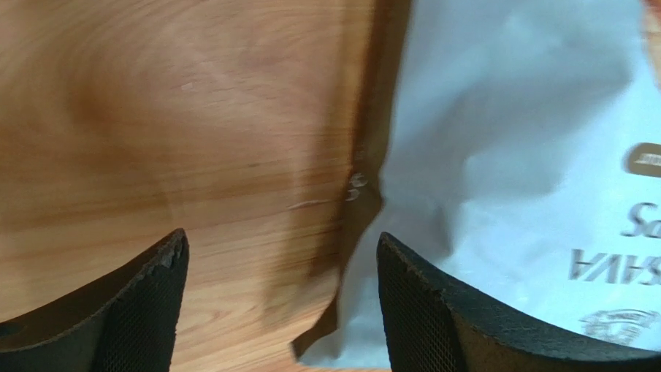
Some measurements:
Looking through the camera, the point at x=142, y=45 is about 131mm away.
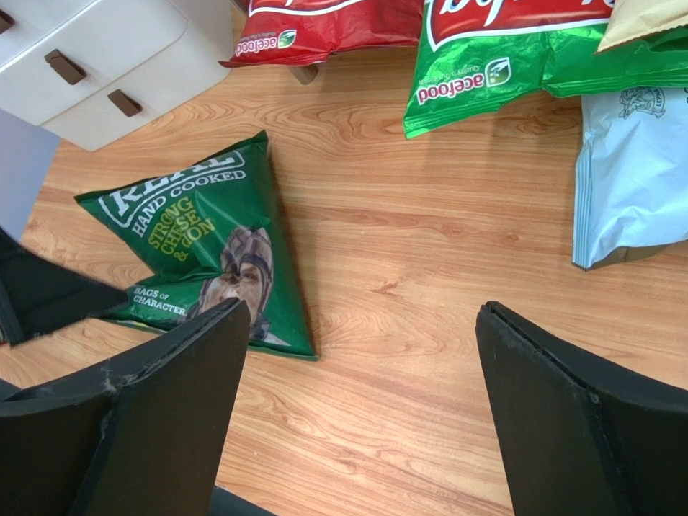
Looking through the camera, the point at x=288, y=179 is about 487mm away.
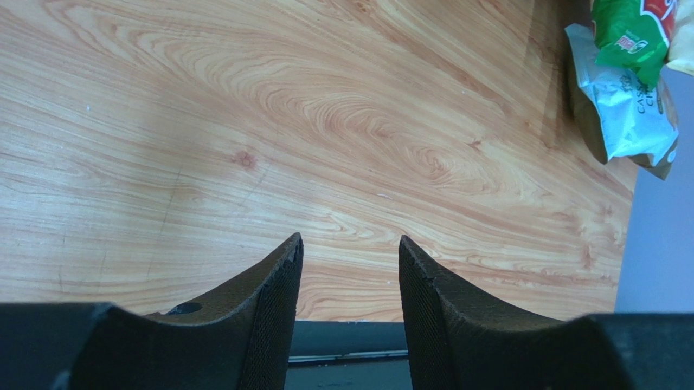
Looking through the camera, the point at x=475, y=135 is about 398mm away.
